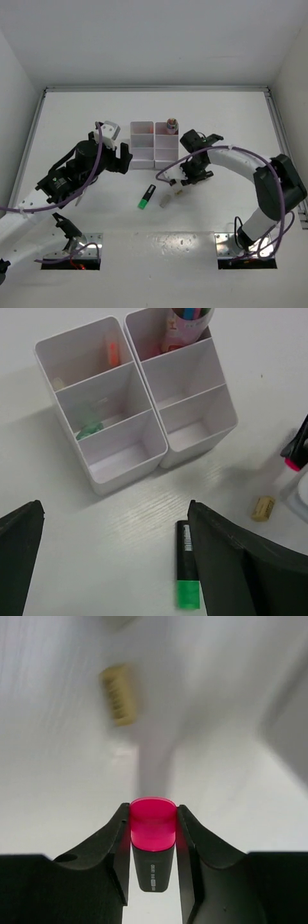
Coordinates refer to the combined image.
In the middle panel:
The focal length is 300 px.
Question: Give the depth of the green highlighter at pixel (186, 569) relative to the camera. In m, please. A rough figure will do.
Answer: 0.36

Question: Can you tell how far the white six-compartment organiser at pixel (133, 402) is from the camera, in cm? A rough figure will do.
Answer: 38

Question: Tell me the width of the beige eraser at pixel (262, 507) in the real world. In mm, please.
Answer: 23

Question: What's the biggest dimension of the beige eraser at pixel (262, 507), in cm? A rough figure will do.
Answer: 4

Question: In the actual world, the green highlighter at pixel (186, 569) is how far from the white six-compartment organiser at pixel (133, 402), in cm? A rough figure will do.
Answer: 22

